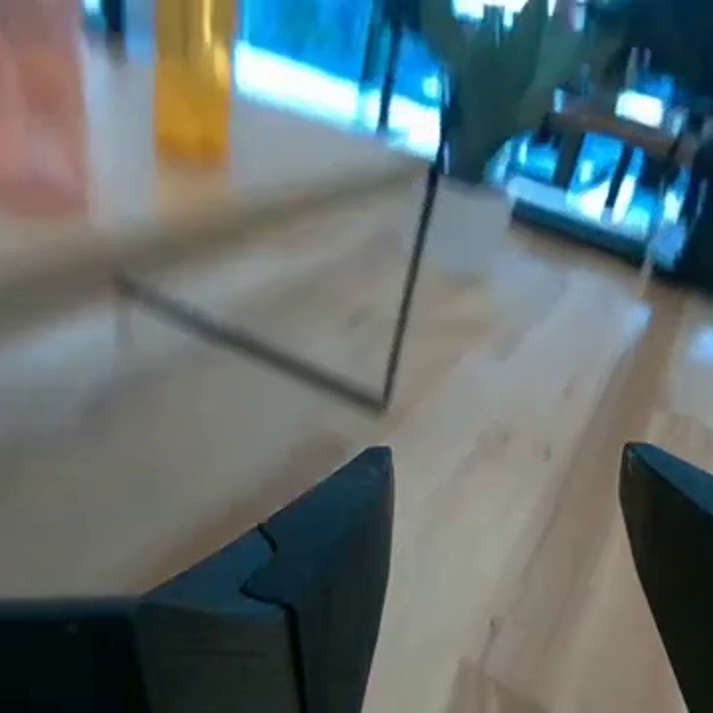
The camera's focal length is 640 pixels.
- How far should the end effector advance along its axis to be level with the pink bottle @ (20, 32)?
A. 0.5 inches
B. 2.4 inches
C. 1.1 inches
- B. 2.4 inches
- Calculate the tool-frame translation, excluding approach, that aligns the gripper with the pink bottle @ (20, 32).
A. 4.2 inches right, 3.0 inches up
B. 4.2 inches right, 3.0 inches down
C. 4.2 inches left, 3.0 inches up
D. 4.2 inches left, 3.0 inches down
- C. 4.2 inches left, 3.0 inches up
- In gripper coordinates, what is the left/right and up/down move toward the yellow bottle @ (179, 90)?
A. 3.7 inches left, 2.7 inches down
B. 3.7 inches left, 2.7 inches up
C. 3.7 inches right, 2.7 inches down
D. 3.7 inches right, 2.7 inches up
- B. 3.7 inches left, 2.7 inches up
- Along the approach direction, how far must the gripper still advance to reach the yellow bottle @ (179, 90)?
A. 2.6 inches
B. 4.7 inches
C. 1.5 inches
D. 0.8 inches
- B. 4.7 inches
